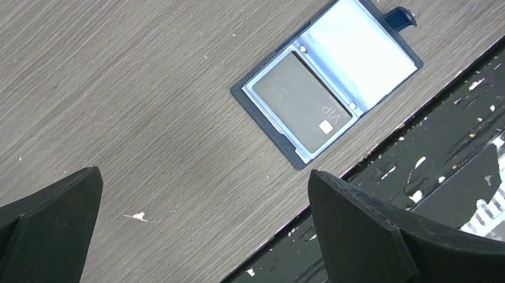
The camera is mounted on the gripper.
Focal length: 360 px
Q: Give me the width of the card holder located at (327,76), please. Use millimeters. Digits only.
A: 102
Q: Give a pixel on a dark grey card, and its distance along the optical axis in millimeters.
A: (296,101), 335 mm
